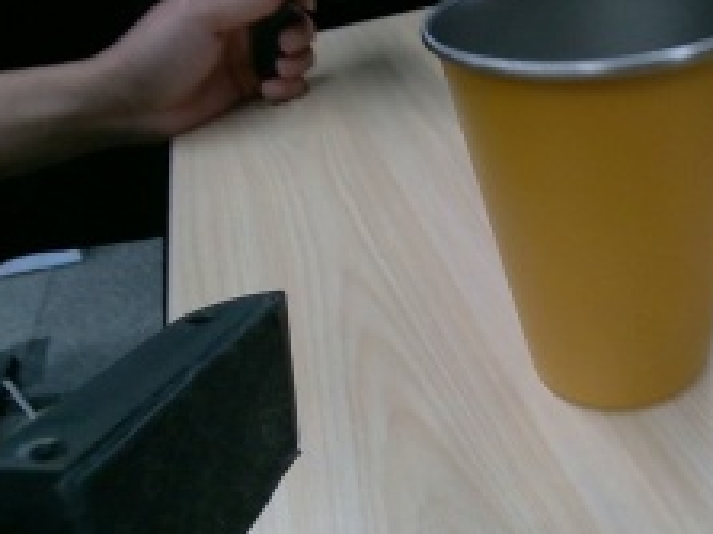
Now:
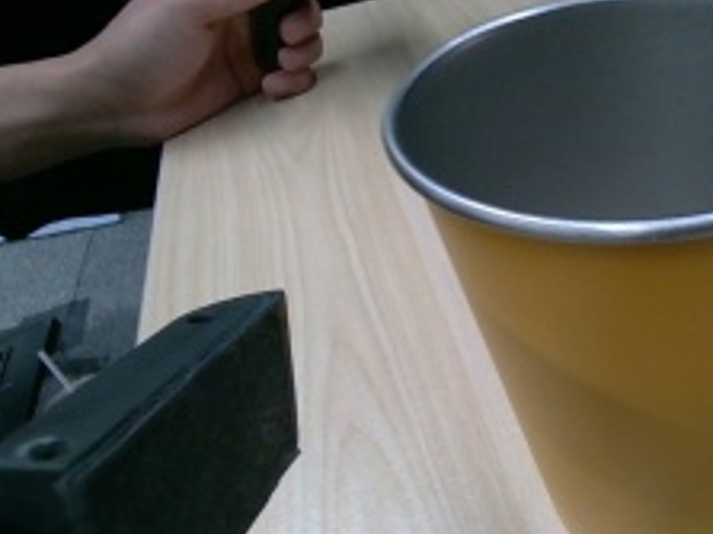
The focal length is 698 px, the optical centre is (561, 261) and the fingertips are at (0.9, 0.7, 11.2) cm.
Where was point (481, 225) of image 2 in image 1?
[491, 75]
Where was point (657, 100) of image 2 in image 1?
[611, 47]
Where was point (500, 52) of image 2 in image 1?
[497, 4]
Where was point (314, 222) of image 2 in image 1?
[320, 195]
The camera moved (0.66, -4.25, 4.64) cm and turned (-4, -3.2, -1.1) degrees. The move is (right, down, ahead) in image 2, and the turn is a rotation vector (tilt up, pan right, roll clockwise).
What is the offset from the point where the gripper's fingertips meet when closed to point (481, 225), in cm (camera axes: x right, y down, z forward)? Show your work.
Match in image 1: (491, 75)
Lens distortion: small
Without the rotation = (491, 75) rotated by (4, 3.2, 1.1) degrees = (533, 22)
Shift in y = 22 − 225 = -203 px
Pixels from centre = 22 − 261 = -239 px
Depth = (focal length × move down − pixels from centre × move ahead) ÷ shift = (698 × (-4.25) − (-239) × 4.64) ÷ (-203) = (-2966.5 − (-1108.96)) ÷ (-203) = -1857.54 ÷ (-203) = 9.2 cm
Right of the camera = (x − centre x) × depth ÷ focal length = (481 − 561) × 9.2 ÷ 698 = -1.1 cm
Down from the camera = (y − centre y) × depth ÷ focal length = (225 − 261) × 9.2 ÷ 698 = -0.5 cm
From the fingertips = (right, down, depth) − fingertips = (-1.1, -0.5, 9.2) − (0.9, 0.7, 11.2) = (-2.0, -1.2, -2.0) cm
Would closing now pinch that exact spot? maybe
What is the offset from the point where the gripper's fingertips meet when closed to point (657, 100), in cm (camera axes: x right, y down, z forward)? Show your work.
Match in image 1: (611, 47)
Lens distortion: small
Without the rotation = (611, 47) rotated by (4, 3.2, 1.1) degrees = (657, -8)
Shift in y = -8 − 100 = -108 px
Pixels from centre = -8 − 261 = -269 px
Depth = (focal length × move down − pixels from centre × move ahead) ÷ shift = (698 × (-4.25) − (-269) × 4.64) ÷ (-108) = (-2966.5 − (-1248.16)) ÷ (-108) = -1718.34 ÷ (-108) = 15.9 cm
Right of the camera = (x − centre x) × depth ÷ focal length = (657 − 561) × 15.9 ÷ 698 = 2.2 cm
Down from the camera = (y − centre y) × depth ÷ focal length = (100 − 261) × 15.9 ÷ 698 = -3.7 cm
From the fingertips = (right, down, depth) − fingertips = (2.2, -3.7, 15.9) − (0.9, 0.7, 11.2) = (1.3, -4.4, 4.7) cm
Would closing now pinch that exact spot? no
